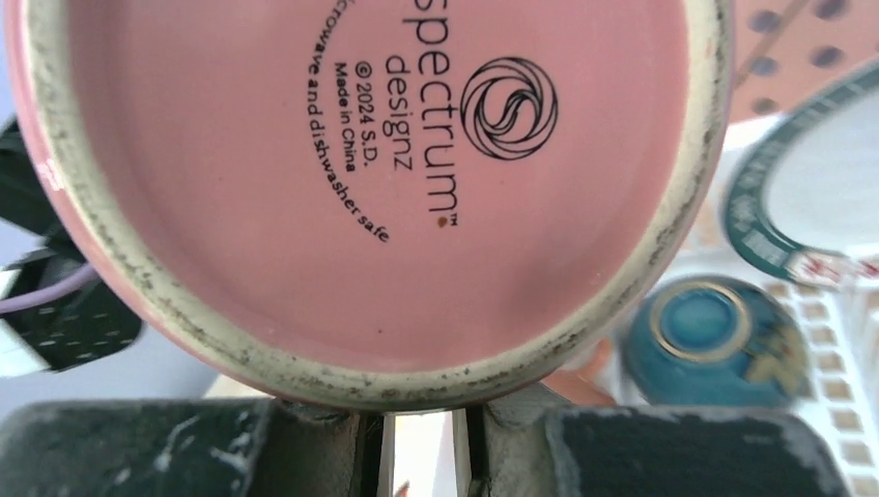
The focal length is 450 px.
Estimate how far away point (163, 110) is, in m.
0.067
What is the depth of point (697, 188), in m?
0.076
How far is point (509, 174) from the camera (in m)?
0.074
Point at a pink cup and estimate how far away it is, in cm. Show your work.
Position in the image: (376, 186)
Endpoints: (54, 205), (698, 205)
Apparent span = 698 - 54 = 644 px
Real span: about 10.0 cm
Depth = focal length * real span / apparent span = 450 * 10.0 / 644 = 7.0 cm
